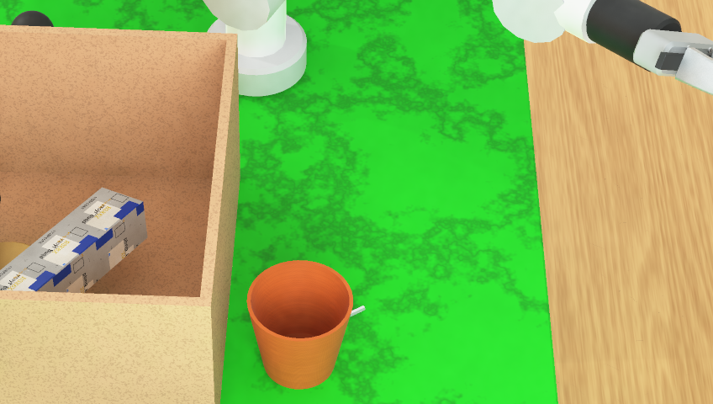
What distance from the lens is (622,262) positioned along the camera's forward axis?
8.440 ft

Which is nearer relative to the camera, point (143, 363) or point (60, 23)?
point (143, 363)

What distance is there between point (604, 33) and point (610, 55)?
1357 mm

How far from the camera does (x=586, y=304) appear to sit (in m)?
2.515

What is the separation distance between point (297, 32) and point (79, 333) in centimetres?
49.2

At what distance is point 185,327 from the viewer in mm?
1299

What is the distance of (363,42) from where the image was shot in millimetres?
1744

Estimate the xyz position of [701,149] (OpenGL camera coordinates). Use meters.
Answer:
(0.533, 0.081, -2.740)

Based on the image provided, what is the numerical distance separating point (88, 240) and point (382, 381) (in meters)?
0.266

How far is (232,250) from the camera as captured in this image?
1.531 m

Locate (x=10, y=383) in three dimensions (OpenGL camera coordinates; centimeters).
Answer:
(-26.4, -13.8, -135.1)

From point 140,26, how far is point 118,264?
1.039 ft

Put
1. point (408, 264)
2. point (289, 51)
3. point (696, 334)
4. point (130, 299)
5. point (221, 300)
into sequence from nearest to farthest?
point (130, 299), point (221, 300), point (408, 264), point (289, 51), point (696, 334)

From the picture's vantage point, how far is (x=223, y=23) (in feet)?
5.587

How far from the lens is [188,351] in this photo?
131.9cm

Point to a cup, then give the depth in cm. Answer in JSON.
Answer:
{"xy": [299, 314], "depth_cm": 147.0}

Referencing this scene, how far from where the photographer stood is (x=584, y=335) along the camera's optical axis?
8.120 ft

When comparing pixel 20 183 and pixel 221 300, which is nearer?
pixel 221 300
